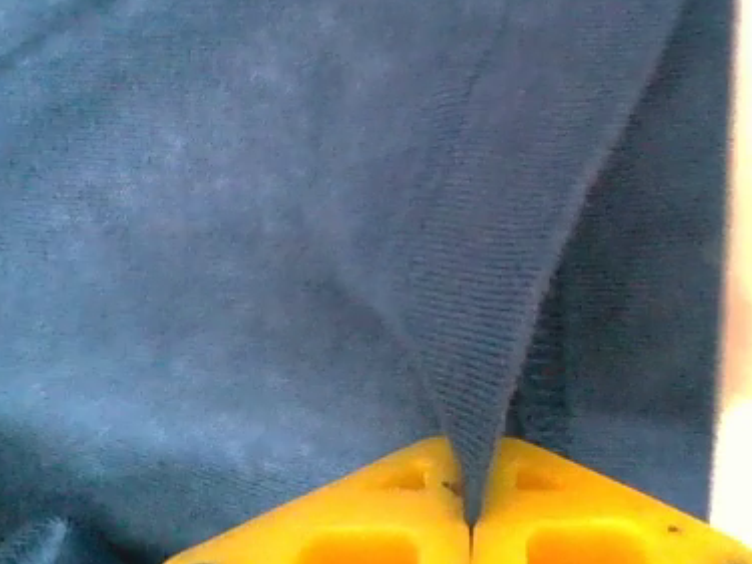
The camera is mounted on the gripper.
Only counting the approach direction, the navy cloth @ (231, 95) is forward of the fingertip plane by 3 centimetres.
The navy cloth @ (231, 95) is positioned to the gripper's left.
In the tool frame, the up-or-down offset from the tool line to the navy cloth @ (231, 95) is 4 centimetres up.
